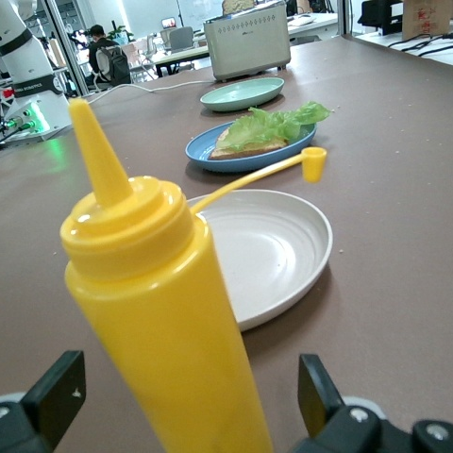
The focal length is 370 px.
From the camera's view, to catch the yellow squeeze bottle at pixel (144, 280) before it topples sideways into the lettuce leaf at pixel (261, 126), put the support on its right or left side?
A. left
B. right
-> B.
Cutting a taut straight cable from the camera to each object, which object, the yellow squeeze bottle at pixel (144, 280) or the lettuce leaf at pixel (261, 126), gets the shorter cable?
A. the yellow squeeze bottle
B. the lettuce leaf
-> A.
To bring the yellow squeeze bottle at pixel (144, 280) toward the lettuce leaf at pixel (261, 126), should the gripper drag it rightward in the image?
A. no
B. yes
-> B.
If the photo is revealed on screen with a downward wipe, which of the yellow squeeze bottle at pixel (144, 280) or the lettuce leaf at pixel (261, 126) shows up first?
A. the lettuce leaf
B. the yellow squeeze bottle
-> A.
